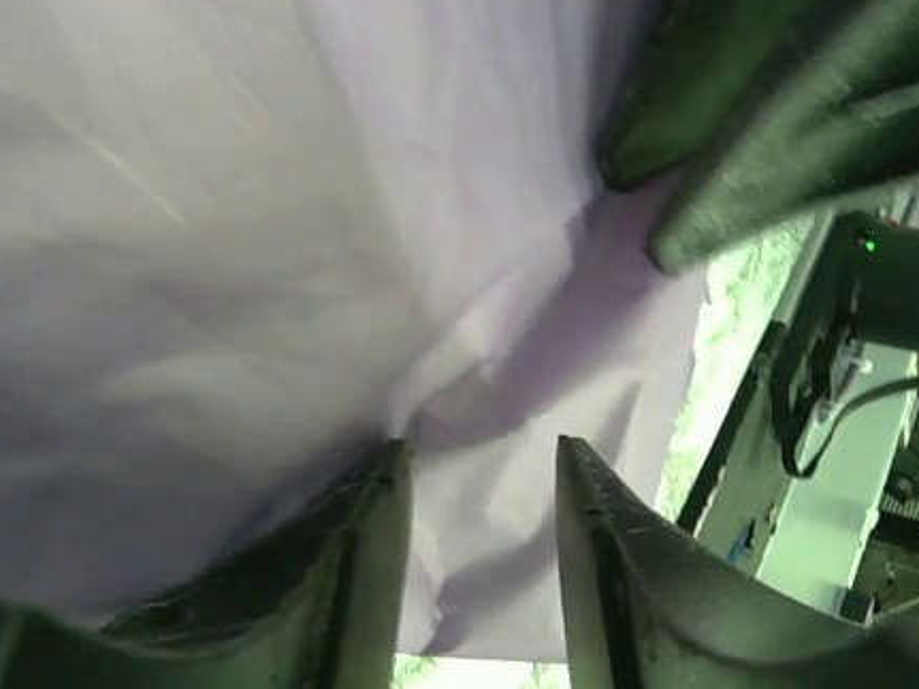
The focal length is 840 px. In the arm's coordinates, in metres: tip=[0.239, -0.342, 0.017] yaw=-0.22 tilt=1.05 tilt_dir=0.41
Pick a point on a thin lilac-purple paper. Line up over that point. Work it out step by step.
Thin lilac-purple paper: pixel (197, 195)
Going straight down, the gripper lands at: (413, 442)
Offset right in the image ≈ -0.043 m
Offset up in the image ≈ 0.052 m
Image right, in the arm's axes = (cos(yaw), sin(yaw)) = (cos(-0.22), sin(-0.22)) = (0.976, -0.218)
Image up, in the arm's axes = (-sin(yaw), cos(yaw)) = (0.218, 0.976)
Move = offset right · image right + offset up · image up = -0.043 · (0.976, -0.218) + 0.052 · (0.218, 0.976) = (-0.031, 0.060) m
New position = tip + move = (0.239, -0.342) + (-0.031, 0.060) = (0.208, -0.282) m
Length of the move = √((-0.031)² + 0.060²) = 0.068 m
Lined up to begin with (within 0.02 m)? 0.068 ≥ 0.02, so no
